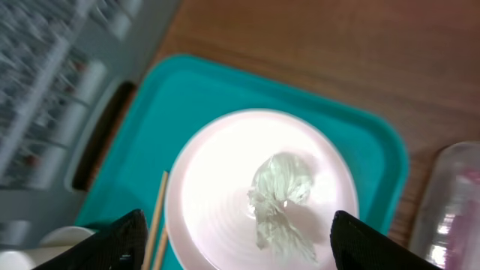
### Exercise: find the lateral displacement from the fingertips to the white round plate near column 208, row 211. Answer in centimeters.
left 3.1 centimeters

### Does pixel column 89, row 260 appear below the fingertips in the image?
yes

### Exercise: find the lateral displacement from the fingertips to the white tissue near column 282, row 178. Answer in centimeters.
right 4.4 centimeters

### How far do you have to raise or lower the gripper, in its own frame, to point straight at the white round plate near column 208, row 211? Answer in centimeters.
down 10.9 centimeters

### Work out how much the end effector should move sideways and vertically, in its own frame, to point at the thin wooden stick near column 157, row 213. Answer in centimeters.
left 9.2 centimeters; down 12.5 centimeters

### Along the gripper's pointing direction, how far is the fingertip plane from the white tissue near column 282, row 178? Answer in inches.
5.2 inches

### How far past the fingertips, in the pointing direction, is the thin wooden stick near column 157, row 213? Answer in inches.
5.5 inches

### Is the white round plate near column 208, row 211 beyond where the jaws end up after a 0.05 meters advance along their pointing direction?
yes

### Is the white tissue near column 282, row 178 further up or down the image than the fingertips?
up

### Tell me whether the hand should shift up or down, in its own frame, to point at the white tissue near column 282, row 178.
down

